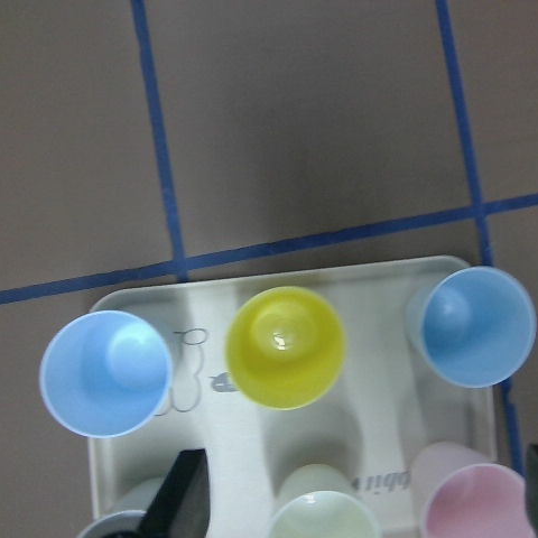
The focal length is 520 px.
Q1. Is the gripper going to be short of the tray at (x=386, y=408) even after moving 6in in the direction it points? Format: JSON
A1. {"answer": true}

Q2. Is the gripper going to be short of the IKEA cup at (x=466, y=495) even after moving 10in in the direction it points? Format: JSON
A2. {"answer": false}

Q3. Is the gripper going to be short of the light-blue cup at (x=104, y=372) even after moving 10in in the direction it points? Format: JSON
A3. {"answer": false}

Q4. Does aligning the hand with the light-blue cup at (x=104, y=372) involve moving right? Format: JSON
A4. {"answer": false}

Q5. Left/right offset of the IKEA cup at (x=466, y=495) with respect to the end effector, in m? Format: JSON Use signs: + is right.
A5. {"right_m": 0.092}

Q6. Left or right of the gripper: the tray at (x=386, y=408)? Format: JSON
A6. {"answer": "right"}

